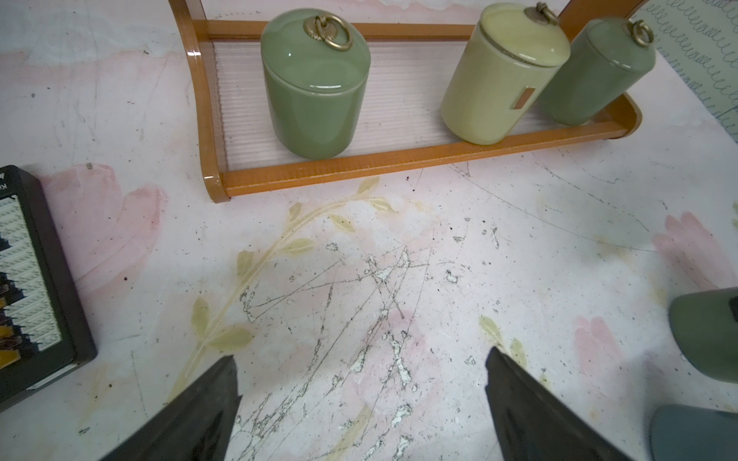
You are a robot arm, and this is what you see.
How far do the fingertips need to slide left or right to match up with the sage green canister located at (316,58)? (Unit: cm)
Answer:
left by 3.0
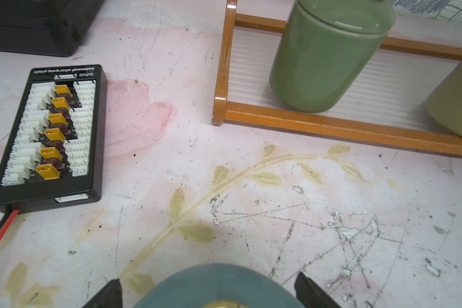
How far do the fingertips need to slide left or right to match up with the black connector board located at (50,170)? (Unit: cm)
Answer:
left by 11.7
